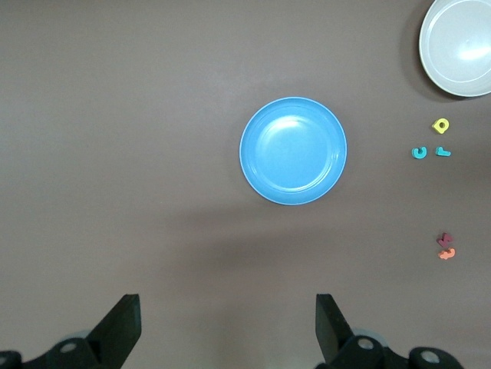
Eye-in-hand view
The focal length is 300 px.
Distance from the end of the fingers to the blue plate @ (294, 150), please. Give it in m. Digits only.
0.430
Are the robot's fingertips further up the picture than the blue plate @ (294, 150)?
no
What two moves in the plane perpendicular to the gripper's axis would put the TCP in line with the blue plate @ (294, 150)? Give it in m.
right by 0.097, up by 0.098
